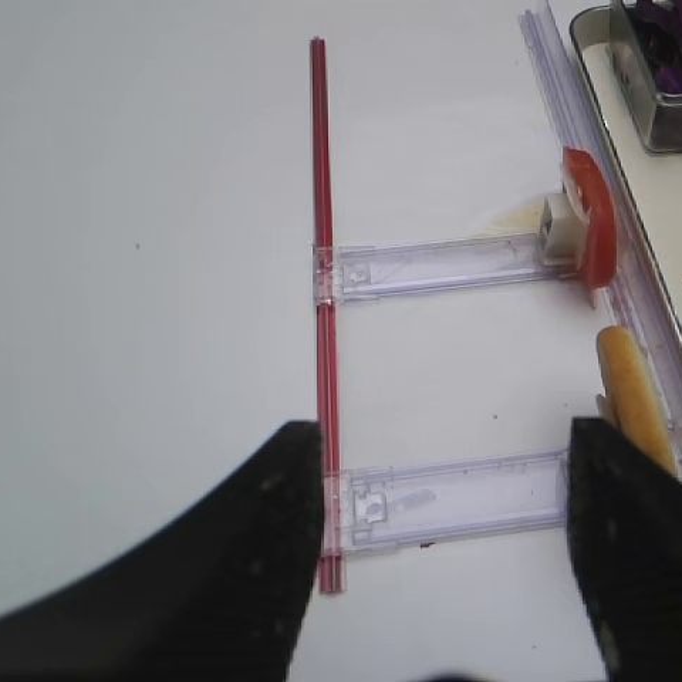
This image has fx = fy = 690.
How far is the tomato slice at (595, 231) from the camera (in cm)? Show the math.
Real size ≈ 7.6 cm
Edges: (583, 151), (604, 285)
Size in the image = √((604 − 583)² + (285 − 151)²) = 136 px
Depth = focal length × real size / size in the image = 690 × 7.6 / 136 = 38.6 cm
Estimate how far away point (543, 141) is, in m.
0.469
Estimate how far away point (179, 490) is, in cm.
34.1
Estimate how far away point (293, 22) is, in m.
0.548
